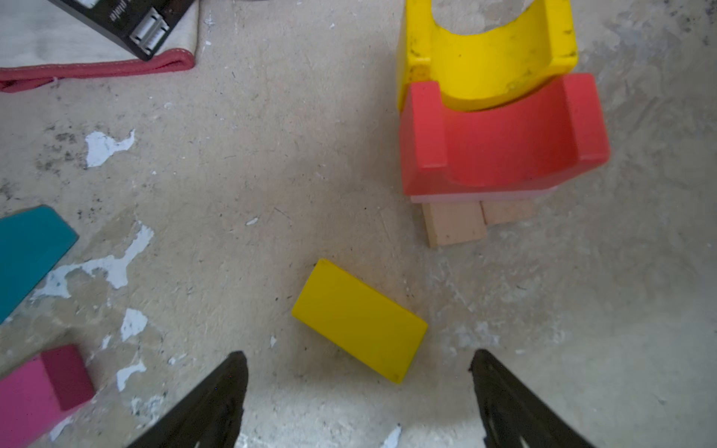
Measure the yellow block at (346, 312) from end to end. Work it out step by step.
Actual size ~ 5.8 cm
Edge pixels: (304, 286), (414, 355)
Apparent size = sqrt((414 - 304)**2 + (355 - 286)**2) = 130 px
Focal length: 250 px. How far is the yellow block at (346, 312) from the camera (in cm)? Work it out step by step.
Distance = focal length * actual size / apparent size = 250 * 5.8 / 130 = 11.2 cm
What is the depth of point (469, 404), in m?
0.12
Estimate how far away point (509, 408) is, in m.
0.07
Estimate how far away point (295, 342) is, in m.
0.13
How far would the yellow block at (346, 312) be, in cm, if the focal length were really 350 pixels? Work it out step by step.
Distance = focal length * actual size / apparent size = 350 * 5.8 / 130 = 15.6 cm
